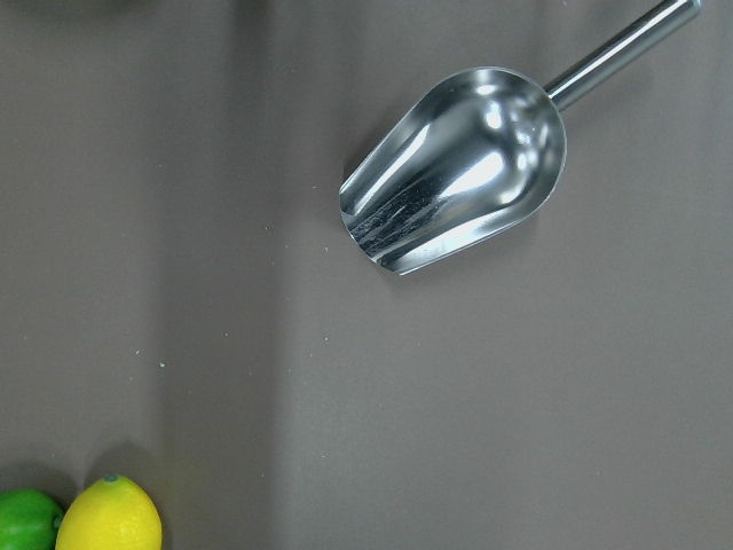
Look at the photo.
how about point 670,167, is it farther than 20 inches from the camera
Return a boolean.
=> false
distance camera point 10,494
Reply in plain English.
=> Roughly 14.5 inches.
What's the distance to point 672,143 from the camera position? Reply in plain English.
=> 14.0 inches.
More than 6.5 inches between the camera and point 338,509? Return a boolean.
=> true
